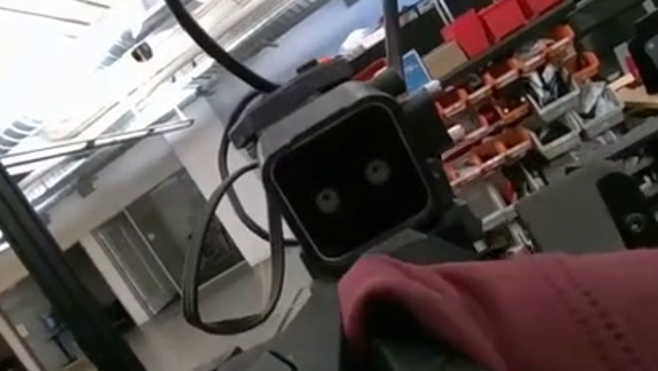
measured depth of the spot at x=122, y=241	194.5 inches
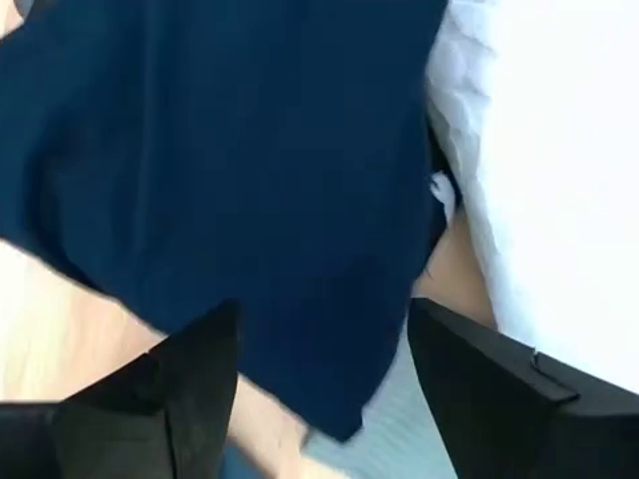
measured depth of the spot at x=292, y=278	6.4 inches
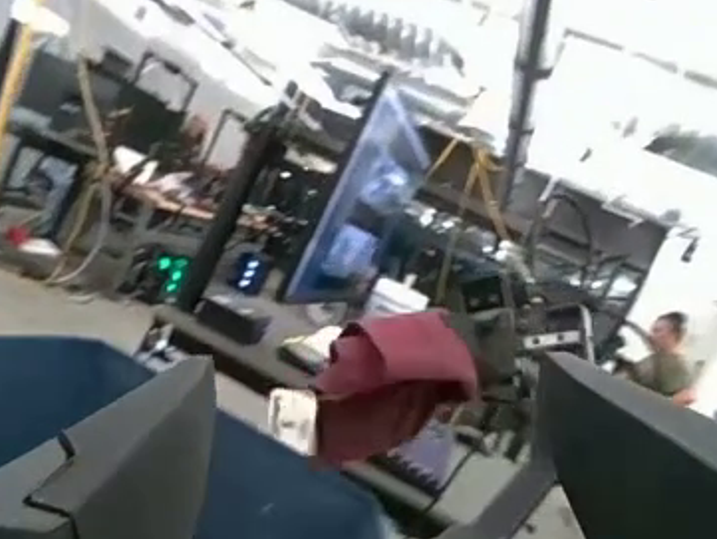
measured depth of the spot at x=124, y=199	186.1 inches
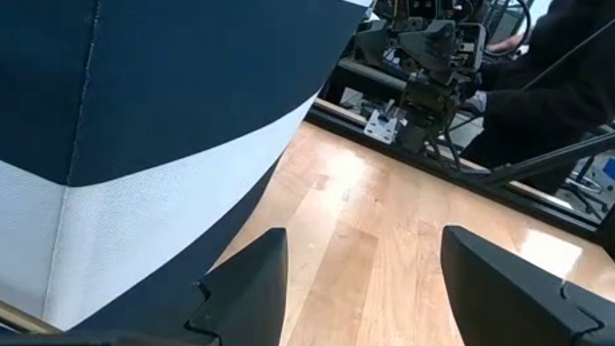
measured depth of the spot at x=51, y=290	5.2 inches
